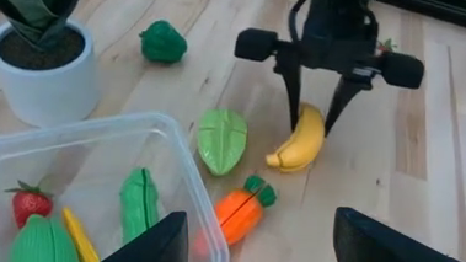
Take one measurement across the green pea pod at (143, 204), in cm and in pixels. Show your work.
True size ≈ 3.0 cm
Edge pixels: (122, 206), (156, 203)
Apparent size = √((156 − 122)² + (206 − 203)²) = 34 px
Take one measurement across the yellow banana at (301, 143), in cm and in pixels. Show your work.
True size ≈ 3.3 cm
Edge pixels: (291, 136), (318, 154)
Apparent size = √((318 − 291)² + (154 − 136)²) = 32 px
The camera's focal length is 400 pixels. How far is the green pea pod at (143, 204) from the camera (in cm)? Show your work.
Distance = focal length × true size ÷ apparent size = 400 × 3.0 ÷ 34 = 35.3 cm
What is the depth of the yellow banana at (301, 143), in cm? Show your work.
Distance = focal length × true size ÷ apparent size = 400 × 3.3 ÷ 32 = 41.2 cm
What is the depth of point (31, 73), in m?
0.36
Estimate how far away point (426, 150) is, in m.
0.48
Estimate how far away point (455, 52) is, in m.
0.62
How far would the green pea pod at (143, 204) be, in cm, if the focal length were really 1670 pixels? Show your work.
Distance = focal length × true size ÷ apparent size = 1670 × 3.0 ÷ 34 = 147.4 cm
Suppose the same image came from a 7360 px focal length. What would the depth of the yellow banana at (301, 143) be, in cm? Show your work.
Distance = focal length × true size ÷ apparent size = 7360 × 3.3 ÷ 32 = 759.0 cm
